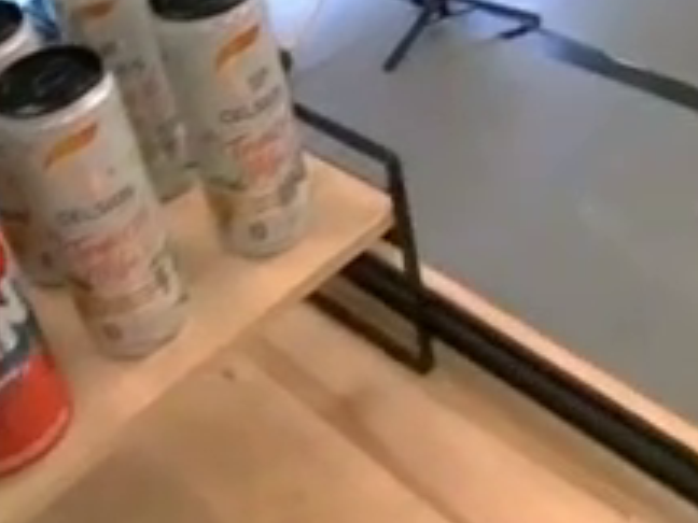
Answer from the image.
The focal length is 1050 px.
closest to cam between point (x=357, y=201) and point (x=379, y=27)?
Point (x=357, y=201).
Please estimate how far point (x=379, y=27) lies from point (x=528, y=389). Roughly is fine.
Approx. 209 cm.
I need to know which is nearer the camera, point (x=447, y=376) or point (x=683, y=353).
Point (x=447, y=376).
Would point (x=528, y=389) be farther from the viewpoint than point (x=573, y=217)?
No.
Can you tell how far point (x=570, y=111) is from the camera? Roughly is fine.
Approx. 228 cm.
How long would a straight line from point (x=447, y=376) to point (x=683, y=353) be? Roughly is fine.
Approx. 119 cm.
